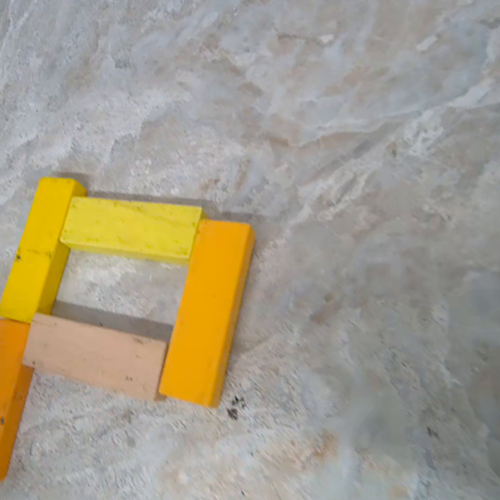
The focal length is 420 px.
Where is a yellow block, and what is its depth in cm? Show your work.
Pixel: (210, 303)
Endpoints: (187, 401), (227, 222)
Span in pixels = sqrt((227 - 187)^2 + (401 - 222)^2) = 183 px
Real span: about 9.1 cm
Depth = focal length * real span / span in pixels = 420 * 9.1 / 183 = 20.9 cm
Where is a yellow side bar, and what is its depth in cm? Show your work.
Pixel: (37, 269)
Endpoints: (21, 321), (65, 178)
Span in pixels = sqrt((65 - 21)^2 + (321 - 178)^2) = 150 px
Real span: about 9.1 cm
Depth = focal length * real span / span in pixels = 420 * 9.1 / 150 = 25.5 cm
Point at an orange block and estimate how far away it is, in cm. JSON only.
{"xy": [0, 395], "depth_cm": 25.3}
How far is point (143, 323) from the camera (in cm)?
24.9
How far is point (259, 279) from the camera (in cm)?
23.0
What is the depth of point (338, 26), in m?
0.249
